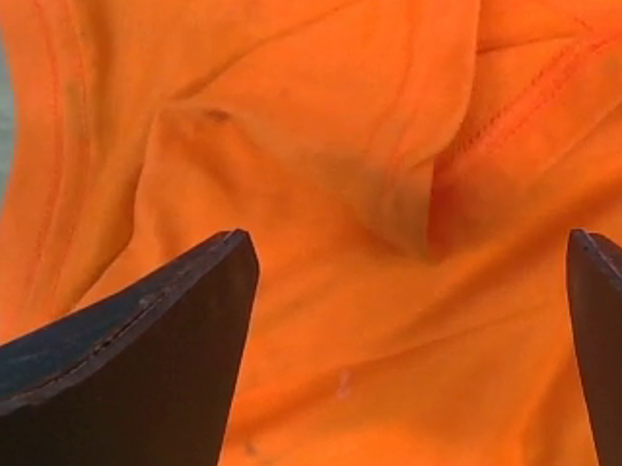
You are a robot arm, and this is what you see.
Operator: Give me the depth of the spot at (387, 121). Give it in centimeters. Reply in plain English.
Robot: The estimated depth of the spot at (387, 121) from the camera is 20.7 centimetres.
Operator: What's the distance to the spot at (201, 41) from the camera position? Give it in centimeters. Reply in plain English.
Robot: From the viewpoint of this photo, the spot at (201, 41) is 21.9 centimetres away.
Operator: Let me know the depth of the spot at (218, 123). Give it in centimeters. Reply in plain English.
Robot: The distance between the lens and the spot at (218, 123) is 22.0 centimetres.
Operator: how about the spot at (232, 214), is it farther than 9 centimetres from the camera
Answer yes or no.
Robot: Yes
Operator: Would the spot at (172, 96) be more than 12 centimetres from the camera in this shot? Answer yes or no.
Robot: Yes
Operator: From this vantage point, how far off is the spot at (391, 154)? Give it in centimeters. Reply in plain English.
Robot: Along the camera's viewing axis, the spot at (391, 154) is 20.8 centimetres out.
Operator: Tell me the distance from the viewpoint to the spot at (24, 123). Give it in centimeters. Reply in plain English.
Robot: The camera's distance to the spot at (24, 123) comes out to 23.4 centimetres.
